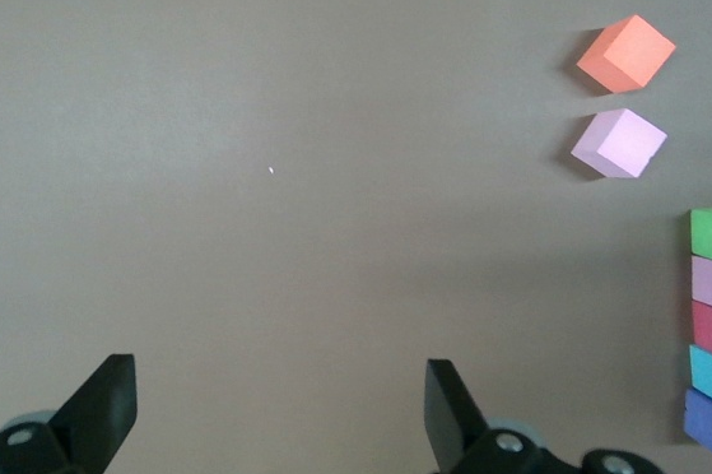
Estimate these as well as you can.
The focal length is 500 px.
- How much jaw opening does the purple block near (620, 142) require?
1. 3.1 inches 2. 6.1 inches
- 1
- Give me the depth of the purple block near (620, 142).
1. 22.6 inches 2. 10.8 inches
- 1
